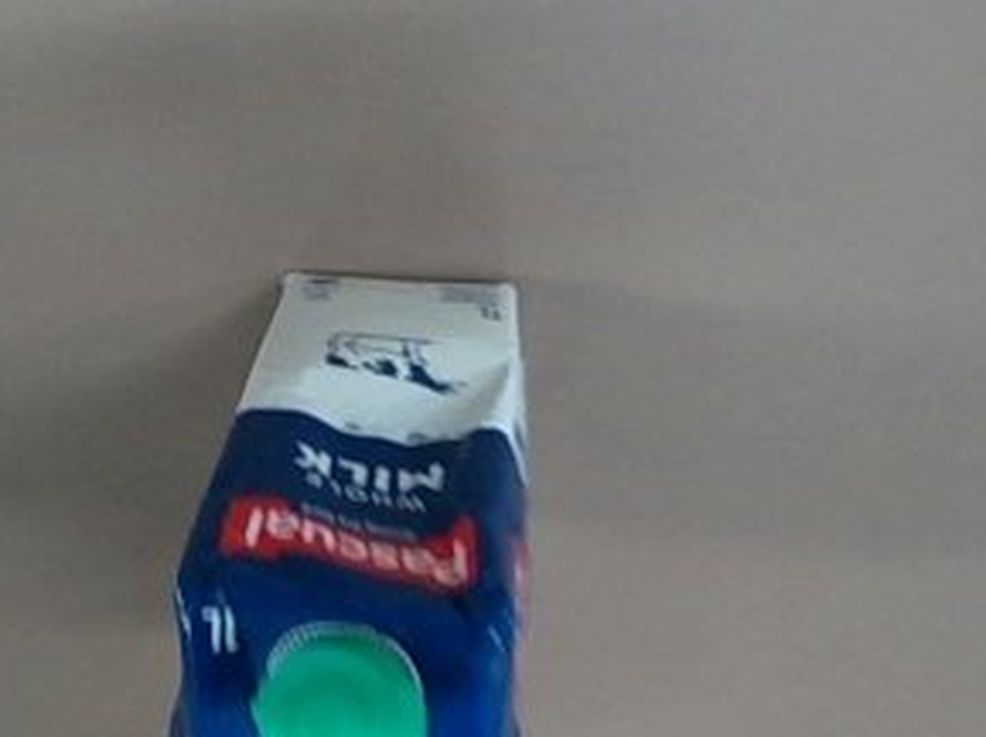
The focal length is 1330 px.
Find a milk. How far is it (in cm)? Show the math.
Position in the image: (349, 660)
Edge pixels: (178, 587), (519, 595)
Size in the image = sqrt((519 - 178)^2 + (595 - 587)^2) = 341 px
Real size: about 7.0 cm
Distance = focal length * real size / size in the image = 1330 * 7.0 / 341 = 27.3 cm
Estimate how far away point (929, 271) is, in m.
0.425
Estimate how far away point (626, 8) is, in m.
0.394
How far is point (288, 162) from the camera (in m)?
0.416
